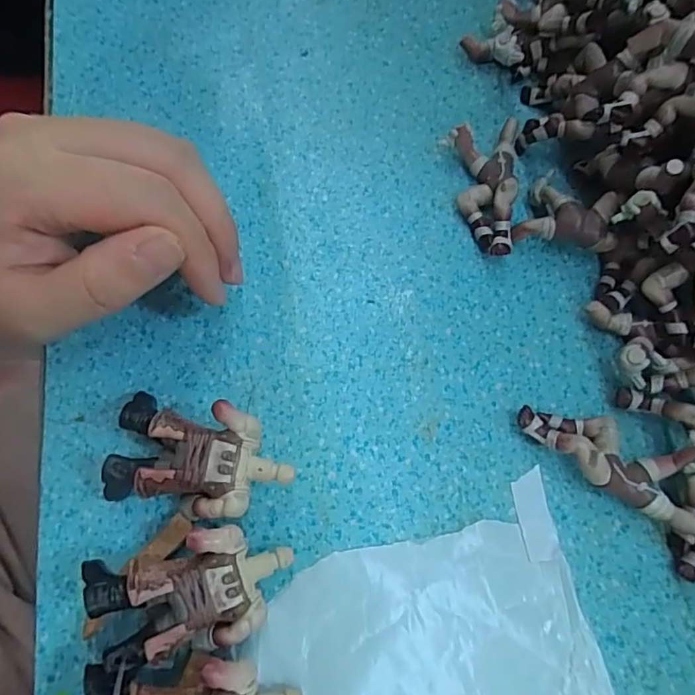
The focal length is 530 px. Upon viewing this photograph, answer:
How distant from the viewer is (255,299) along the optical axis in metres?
0.22

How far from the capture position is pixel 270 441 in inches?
7.63

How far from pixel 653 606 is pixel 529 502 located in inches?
1.99

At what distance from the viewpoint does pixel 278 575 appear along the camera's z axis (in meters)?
0.18

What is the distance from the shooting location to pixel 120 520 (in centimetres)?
18.4

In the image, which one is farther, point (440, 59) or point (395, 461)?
point (440, 59)

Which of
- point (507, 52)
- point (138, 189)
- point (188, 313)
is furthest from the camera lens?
point (507, 52)

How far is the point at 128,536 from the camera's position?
0.598 ft

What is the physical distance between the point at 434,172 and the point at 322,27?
3.92 inches

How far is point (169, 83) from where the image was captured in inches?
9.81

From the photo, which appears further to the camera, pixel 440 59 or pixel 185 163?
pixel 440 59

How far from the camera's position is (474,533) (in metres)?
0.18

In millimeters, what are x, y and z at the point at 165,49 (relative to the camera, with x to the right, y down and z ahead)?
(-87, -142, 257)

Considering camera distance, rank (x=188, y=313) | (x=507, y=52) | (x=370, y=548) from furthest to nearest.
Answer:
(x=507, y=52) → (x=188, y=313) → (x=370, y=548)

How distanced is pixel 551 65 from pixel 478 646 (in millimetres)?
244

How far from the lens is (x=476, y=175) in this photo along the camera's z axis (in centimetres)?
23.5

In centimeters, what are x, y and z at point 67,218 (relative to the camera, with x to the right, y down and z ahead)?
(-8.3, -3.8, 15.8)

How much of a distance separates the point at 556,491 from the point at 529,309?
0.07 meters

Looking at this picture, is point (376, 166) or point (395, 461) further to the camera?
point (376, 166)

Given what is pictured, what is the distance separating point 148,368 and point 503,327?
140 millimetres

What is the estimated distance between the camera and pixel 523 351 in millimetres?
209

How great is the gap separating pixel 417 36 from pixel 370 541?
238 mm

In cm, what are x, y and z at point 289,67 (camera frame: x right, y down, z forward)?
(-2.8, -13.4, 25.7)
